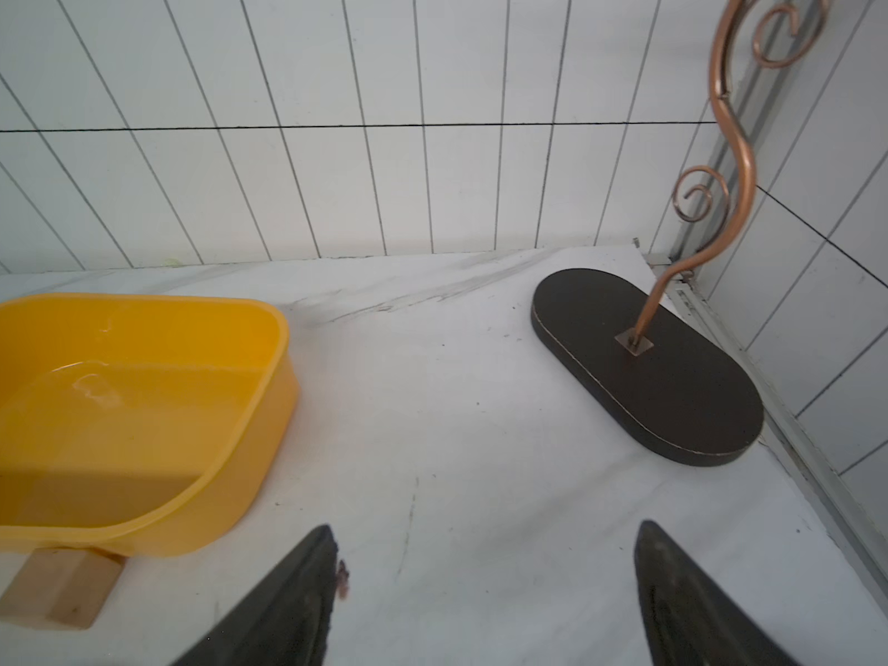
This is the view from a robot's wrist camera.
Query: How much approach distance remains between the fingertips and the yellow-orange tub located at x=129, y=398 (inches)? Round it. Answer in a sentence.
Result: In the gripper's forward direction, the gap from the tips to the yellow-orange tub located at x=129, y=398 measures 7 in.
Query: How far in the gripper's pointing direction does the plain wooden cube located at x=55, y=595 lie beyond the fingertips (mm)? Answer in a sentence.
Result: Ignoring sideways offset, the plain wooden cube located at x=55, y=595 is ahead of the fingertips along the tool axis by 49 mm.
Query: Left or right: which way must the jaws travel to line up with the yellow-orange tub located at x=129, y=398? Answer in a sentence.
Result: The lateral correction needed for the yellow-orange tub located at x=129, y=398 is to the left.
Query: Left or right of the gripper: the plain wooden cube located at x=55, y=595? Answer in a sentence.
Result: To center on the plain wooden cube located at x=55, y=595, the arm must translate left.
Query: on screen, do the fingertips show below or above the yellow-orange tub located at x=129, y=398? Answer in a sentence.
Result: The fingertips appear below the yellow-orange tub located at x=129, y=398 in the image.
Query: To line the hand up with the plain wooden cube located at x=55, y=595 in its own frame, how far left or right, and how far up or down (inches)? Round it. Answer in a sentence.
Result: In the tool frame, pointing the fingers straight at the plain wooden cube located at x=55, y=595 calls for a shift of 9 in left and 4 in down.
